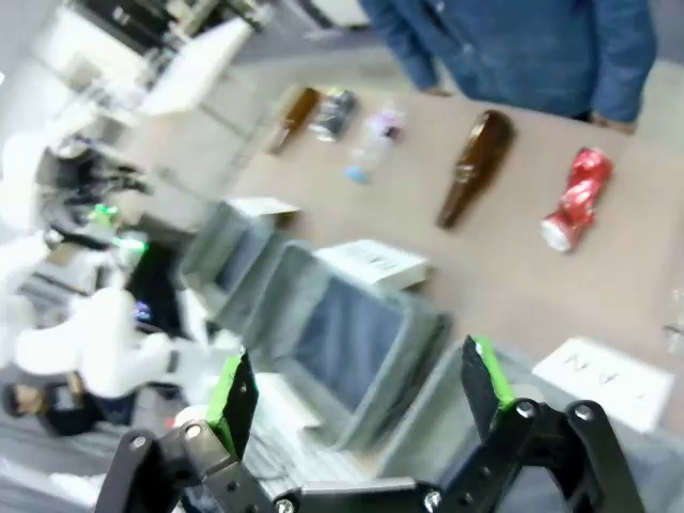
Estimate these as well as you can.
(1) Tell me how far into the scene pixel (x=451, y=253) sits, measured from the camera.
(1) 31.6 centimetres (2) 53.8 centimetres
Solution: (2) 53.8 centimetres
(2) Need depth of the red can @ (x=577, y=199) from the camera.
(1) 85.0 centimetres (2) 40.4 centimetres (3) 58.6 centimetres (4) 27.9 centimetres
Solution: (2) 40.4 centimetres
(3) I want the one farther from the camera, pixel (x=333, y=31) or pixel (x=624, y=371).
(1) pixel (x=333, y=31) (2) pixel (x=624, y=371)
Solution: (1) pixel (x=333, y=31)
(4) is pixel (x=123, y=422) behind pixel (x=226, y=204) depth-wise
(1) Yes (2) No
Solution: (1) Yes
